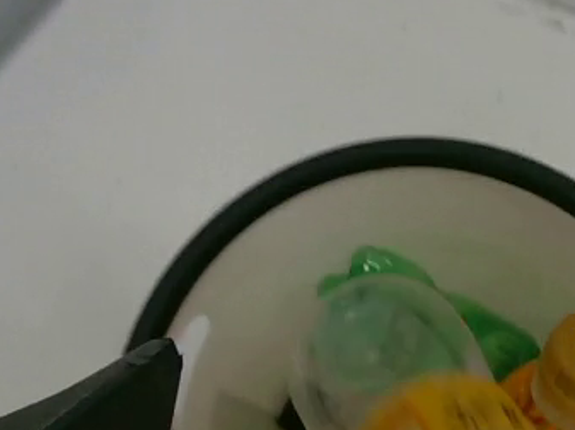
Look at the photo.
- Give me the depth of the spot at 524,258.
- Around 256 mm.
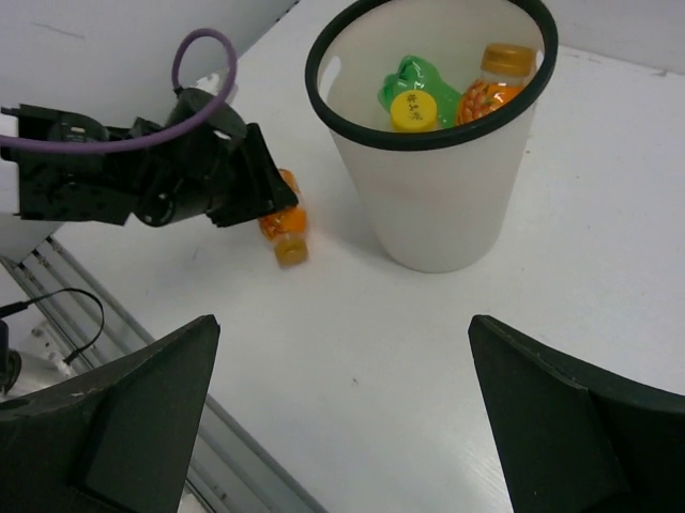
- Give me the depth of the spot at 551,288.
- Around 460 mm.
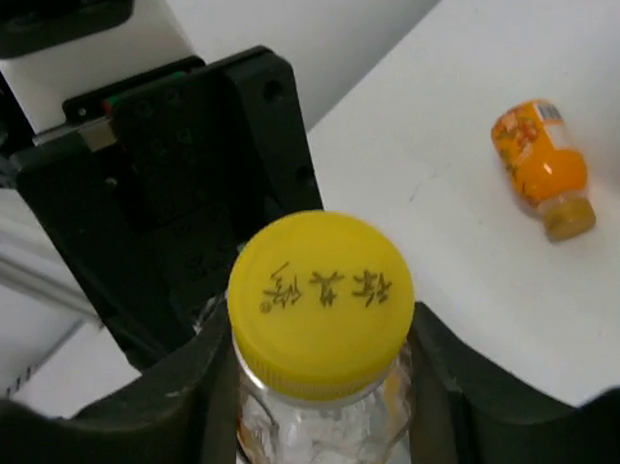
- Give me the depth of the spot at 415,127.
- Around 617 mm.
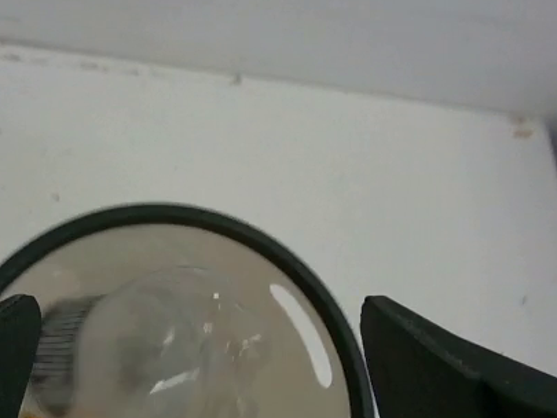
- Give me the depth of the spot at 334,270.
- Around 561 mm.
